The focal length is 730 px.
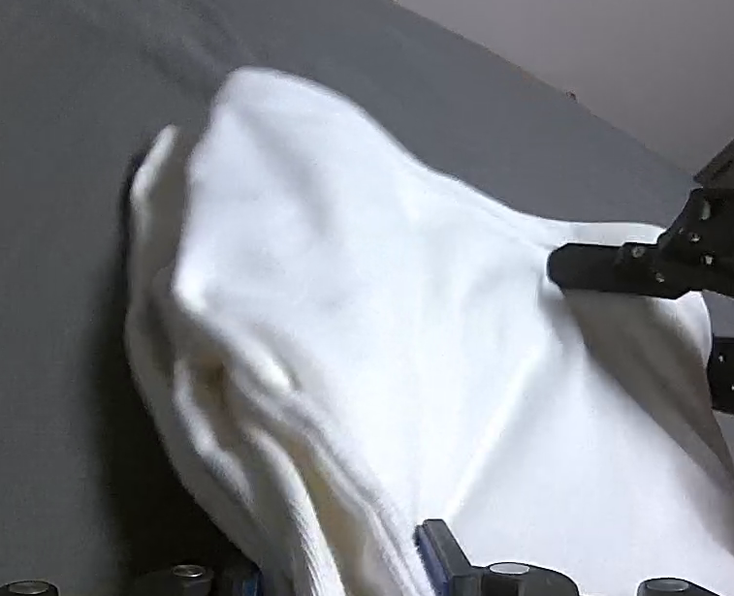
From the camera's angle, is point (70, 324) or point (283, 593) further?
point (70, 324)

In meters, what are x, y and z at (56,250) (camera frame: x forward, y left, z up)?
(0.190, 0.087, 0.015)

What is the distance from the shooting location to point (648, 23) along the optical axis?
1.988 m

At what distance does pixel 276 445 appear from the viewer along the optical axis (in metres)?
0.117

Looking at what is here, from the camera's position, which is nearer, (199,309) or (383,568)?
(383,568)

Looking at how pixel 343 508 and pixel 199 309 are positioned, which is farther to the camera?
pixel 199 309

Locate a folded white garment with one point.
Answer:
(407, 360)

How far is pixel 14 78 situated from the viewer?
224 mm

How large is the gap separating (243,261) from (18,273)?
7.3 cm

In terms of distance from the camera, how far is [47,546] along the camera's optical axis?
139mm

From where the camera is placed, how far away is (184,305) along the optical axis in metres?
0.136

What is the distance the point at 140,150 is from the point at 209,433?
0.466 feet

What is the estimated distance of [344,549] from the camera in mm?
108

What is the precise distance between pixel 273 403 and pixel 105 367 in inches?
2.95

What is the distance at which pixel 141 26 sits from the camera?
0.921 ft

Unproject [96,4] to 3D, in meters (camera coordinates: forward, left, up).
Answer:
(0.273, 0.112, 0.126)

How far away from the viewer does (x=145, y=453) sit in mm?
168

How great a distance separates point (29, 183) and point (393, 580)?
0.163 m
